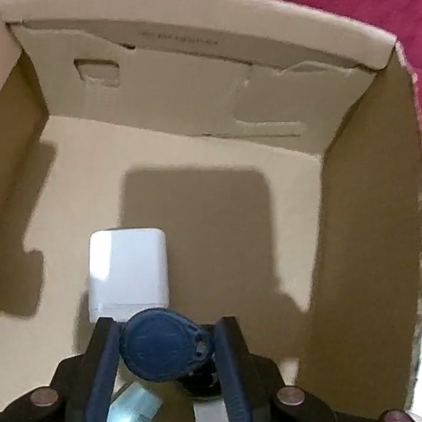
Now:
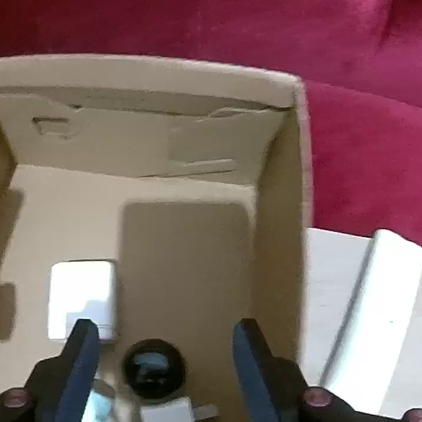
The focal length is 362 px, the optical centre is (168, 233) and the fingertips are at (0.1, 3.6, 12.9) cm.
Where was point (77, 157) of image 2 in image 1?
[123, 109]
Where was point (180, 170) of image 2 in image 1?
[242, 131]
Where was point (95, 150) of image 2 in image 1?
[145, 102]
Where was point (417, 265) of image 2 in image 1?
out of view
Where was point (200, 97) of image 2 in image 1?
[283, 45]
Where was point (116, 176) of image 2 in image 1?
[166, 133]
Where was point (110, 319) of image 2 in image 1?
[159, 295]
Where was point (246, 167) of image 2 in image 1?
[317, 133]
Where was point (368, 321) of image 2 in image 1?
out of view
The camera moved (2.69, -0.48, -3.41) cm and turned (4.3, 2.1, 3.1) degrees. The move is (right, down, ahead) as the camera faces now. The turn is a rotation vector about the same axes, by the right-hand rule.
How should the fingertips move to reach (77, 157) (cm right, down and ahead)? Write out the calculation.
Same point in image 1: (123, 109)
Lens distortion: small
Without the rotation = (123, 109) rotated by (-4.3, -2.1, -3.1) degrees = (105, 141)
Disparity in x = 105 - 77 = 28 px
Pixels from centre = 105 - 168 = -63 px
Depth = (focal length * move right - pixels from centre * move ahead) / disparity = (362 * 2.69 - (-63) * (-3.41)) / 28 = (973.78 - 214.83) / 28 = 758.95 / 28 = 27.1 cm
Right of the camera ≈ -7.1 cm
Down from the camera ≈ -5.9 cm
From the fingertips = (right, down, depth) - fingertips = (-7.1, -5.9, 27.1) - (0.1, 3.6, 12.9) = (-7.2, -9.5, 14.2) cm
Between the fingers? no
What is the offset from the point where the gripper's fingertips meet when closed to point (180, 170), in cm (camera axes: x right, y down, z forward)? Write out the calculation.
Same point in image 1: (242, 131)
Lens distortion: small
Without the rotation = (242, 131) rotated by (-4.3, -2.1, -3.1) degrees = (222, 157)
Disparity in x = 222 - 180 = 42 px
Pixels from centre = 222 - 168 = 54 px
Depth = (focal length * move right - pixels from centre * move ahead) / disparity = (362 * 2.69 - 54 * (-3.41)) / 42 = (973.78 - (-184.14)) / 42 = 1157.92 / 42 = 27.6 cm
Right of the camera = (x - centre x) * depth / focal length = (180 - 168) * 27.6 / 362 = 0.9 cm
Down from the camera = (y - centre y) * depth / focal length = (170 - 233) * 27.6 / 362 = -4.8 cm
From the fingertips = (right, down, depth) - fingertips = (0.9, -4.8, 27.6) - (0.1, 3.6, 12.9) = (0.8, -8.4, 14.7) cm
Between the fingers? no
